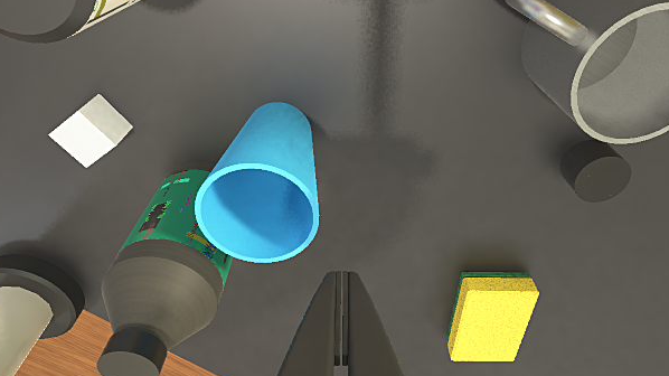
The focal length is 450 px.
more remote of the point at 544,147 and the mug seen at 624,68: point at 544,147
the cap seen at 595,170 distance to camera (centimetres): 31
spatial distance the sponge seen at 490,316 to the block seen at 92,131 (centimetres): 34
3D distance between the bottle seen at 161,281 and the cap seen at 595,170 (centimetres): 29
